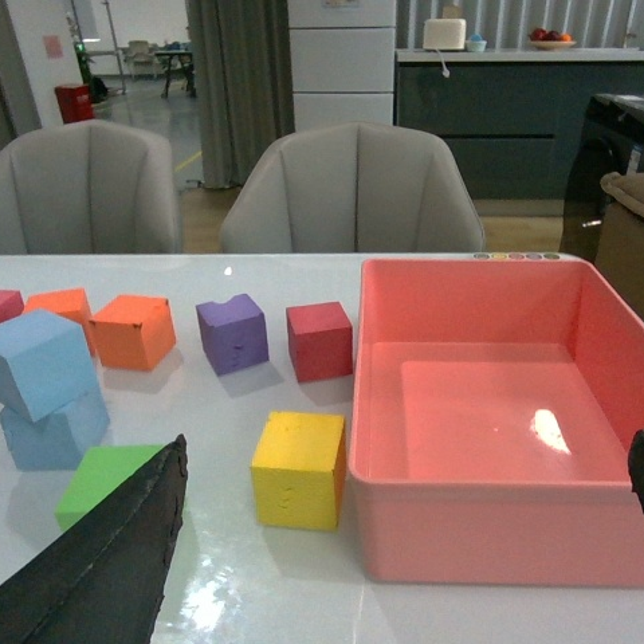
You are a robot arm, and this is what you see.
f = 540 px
With respect to the fingers, the pink bin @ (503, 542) is located on the right.
In the plane at right angles to the fingers, the tool must move to align with the yellow cube by 3.8 centimetres to the left and 20.2 centimetres down.
For the fingertips to be even with the pink bin, the arm must advance 14.6 centimetres.
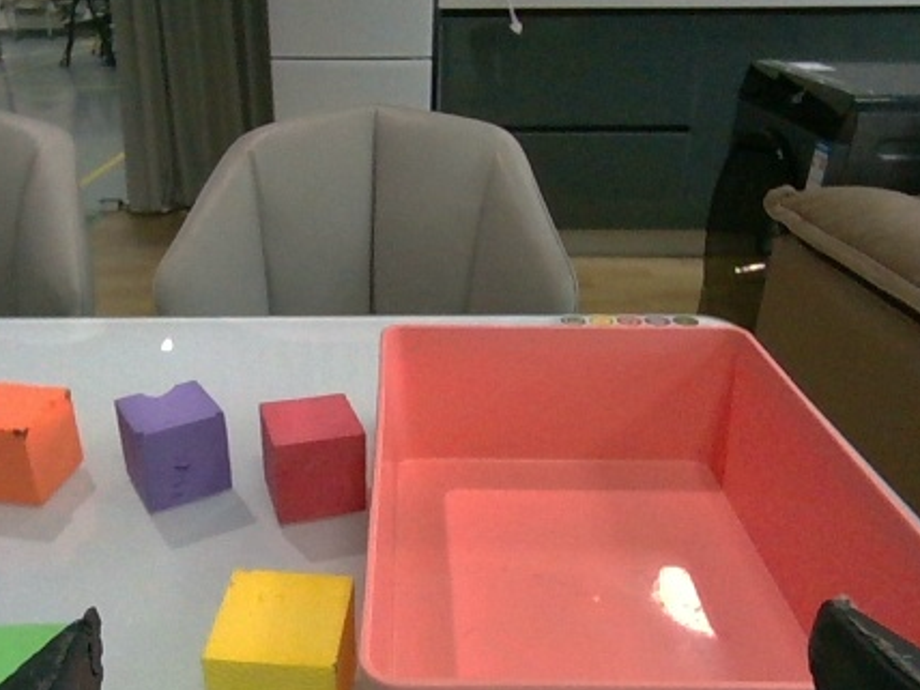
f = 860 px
With respect to the fingers, the yellow cube is located on the left.
For the fingertips to be even with the yellow cube, the arm must advance 19.6 centimetres.
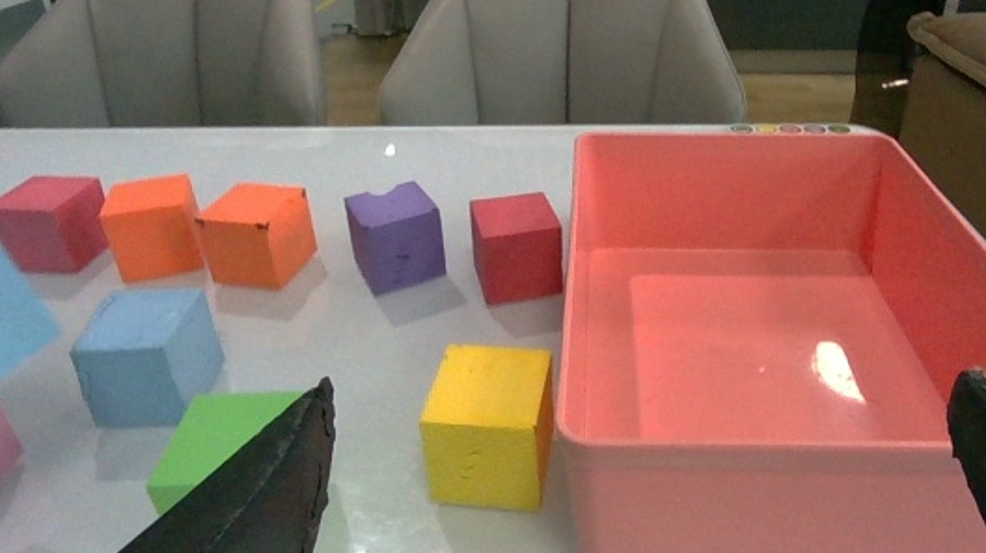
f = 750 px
With respect to the fingers, the pink bin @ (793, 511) is located on the right.
For the fingertips to be even with the pink bin, the arm must advance 14.4 centimetres.
